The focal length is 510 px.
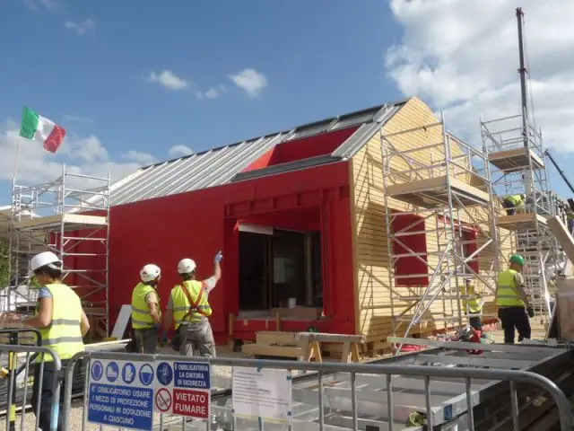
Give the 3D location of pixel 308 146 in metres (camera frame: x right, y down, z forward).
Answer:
(0.70, -2.18, 16.38)

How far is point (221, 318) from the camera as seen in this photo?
42.3 feet

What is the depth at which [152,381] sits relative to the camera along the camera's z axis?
3514mm

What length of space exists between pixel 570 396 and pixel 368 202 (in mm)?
6978

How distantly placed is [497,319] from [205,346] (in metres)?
12.9

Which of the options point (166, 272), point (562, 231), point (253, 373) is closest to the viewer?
point (253, 373)

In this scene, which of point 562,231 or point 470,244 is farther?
point 470,244

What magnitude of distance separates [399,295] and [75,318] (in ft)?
28.4

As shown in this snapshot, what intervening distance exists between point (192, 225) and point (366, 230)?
16.5 ft

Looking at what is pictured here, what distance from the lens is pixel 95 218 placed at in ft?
52.9

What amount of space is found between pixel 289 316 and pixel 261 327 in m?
1.53

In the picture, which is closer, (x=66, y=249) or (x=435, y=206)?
(x=435, y=206)

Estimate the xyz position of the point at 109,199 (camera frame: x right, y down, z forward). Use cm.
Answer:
(-648, -57, 1881)

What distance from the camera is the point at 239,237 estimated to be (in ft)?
50.3

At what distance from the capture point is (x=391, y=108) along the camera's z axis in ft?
50.2

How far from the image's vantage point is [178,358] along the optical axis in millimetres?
3443

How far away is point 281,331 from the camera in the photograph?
11.5m

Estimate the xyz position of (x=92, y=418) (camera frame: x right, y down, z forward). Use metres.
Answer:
(-1.42, 1.48, 3.75)

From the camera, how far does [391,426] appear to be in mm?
3027

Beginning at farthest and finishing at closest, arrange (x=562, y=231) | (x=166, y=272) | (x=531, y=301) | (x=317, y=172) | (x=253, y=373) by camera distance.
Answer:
1. (x=531, y=301)
2. (x=166, y=272)
3. (x=317, y=172)
4. (x=562, y=231)
5. (x=253, y=373)

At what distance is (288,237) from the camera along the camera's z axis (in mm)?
16297

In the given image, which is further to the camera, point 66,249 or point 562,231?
point 66,249

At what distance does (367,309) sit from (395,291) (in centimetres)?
135
